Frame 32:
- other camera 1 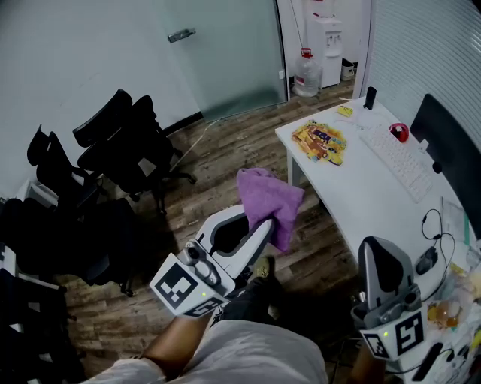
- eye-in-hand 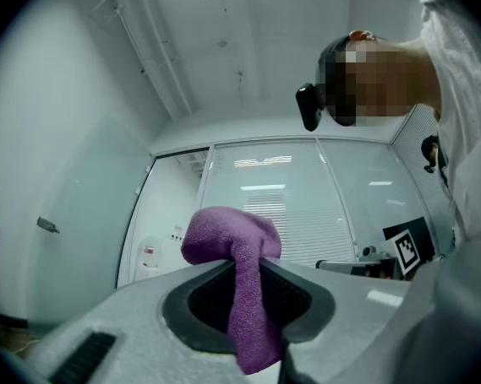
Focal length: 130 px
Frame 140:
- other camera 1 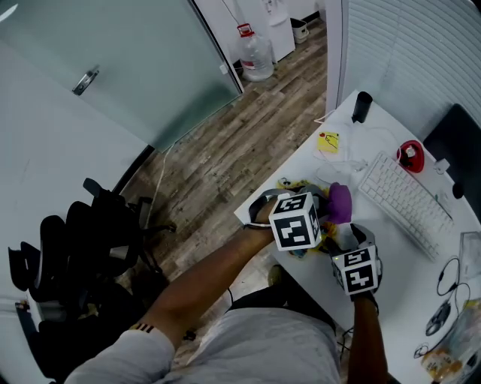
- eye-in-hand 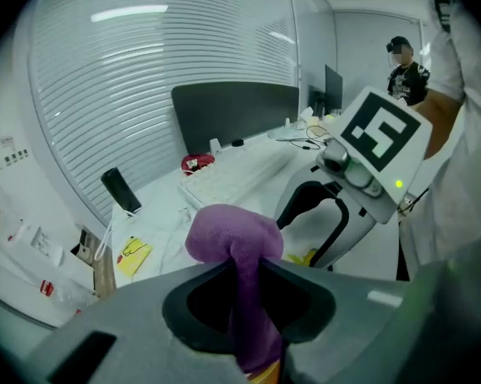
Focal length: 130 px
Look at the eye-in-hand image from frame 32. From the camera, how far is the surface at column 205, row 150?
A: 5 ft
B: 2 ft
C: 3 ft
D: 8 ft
A
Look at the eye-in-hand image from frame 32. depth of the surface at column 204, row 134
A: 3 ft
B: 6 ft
B
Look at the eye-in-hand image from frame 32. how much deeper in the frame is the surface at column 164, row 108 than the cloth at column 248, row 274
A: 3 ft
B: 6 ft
B
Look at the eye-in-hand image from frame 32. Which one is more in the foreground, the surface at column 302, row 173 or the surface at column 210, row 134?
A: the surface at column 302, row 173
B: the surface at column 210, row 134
A
